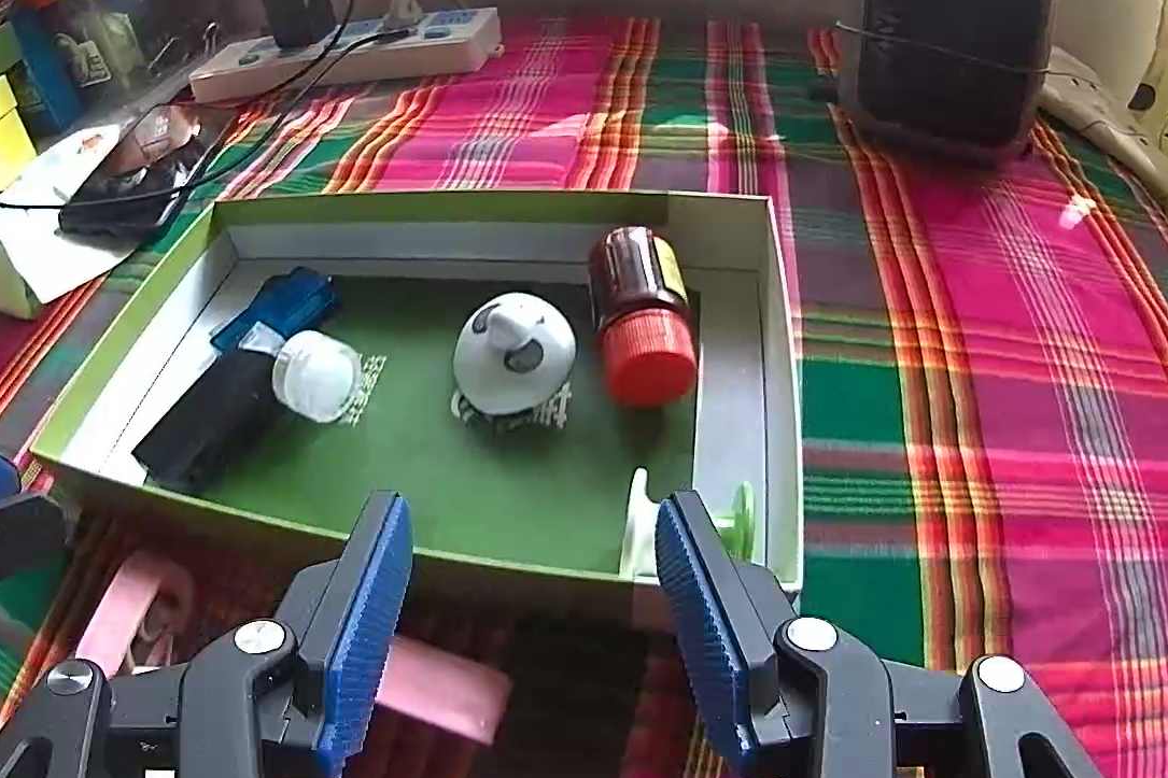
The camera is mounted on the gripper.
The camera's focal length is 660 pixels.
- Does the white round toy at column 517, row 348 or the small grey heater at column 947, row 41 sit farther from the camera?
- the small grey heater
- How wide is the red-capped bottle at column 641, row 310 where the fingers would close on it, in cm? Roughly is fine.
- 3 cm
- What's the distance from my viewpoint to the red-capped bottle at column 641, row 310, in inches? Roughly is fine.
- 8 in
